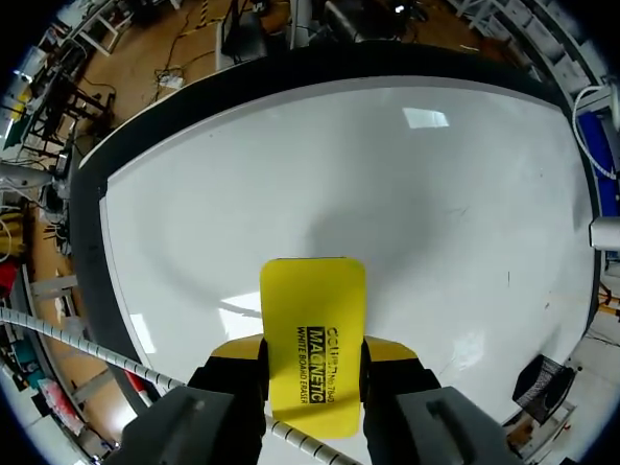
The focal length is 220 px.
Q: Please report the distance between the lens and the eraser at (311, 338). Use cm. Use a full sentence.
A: The eraser at (311, 338) sits 8.9cm from the camera.
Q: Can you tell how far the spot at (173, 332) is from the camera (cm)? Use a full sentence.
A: From the lens, the spot at (173, 332) is about 17.9cm away.
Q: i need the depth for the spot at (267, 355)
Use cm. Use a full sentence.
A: In this image, the depth of the spot at (267, 355) is roughly 8.8cm.
